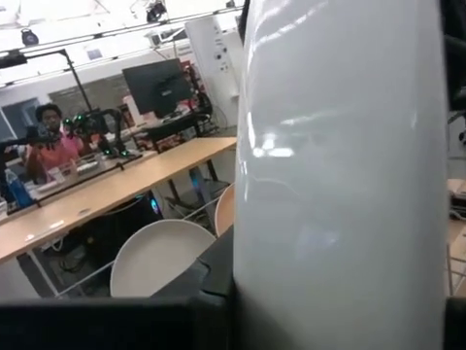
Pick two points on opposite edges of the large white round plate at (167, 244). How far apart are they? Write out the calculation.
Real size ≈ 17.0 cm
Opposite edges: (110, 291), (194, 223)
Size in pixels = √((194 - 110)² + (291 - 223)²) = 108 px
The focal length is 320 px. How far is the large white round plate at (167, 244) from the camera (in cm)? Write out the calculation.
Depth = focal length · real size / size in pixels = 320 · 17.0 / 108 = 50.4 cm
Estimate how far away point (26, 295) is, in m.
2.75
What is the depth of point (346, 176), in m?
0.06
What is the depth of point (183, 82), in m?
3.14
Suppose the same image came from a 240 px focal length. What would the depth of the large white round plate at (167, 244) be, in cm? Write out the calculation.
Depth = focal length · real size / size in pixels = 240 · 17.0 / 108 = 37.8 cm
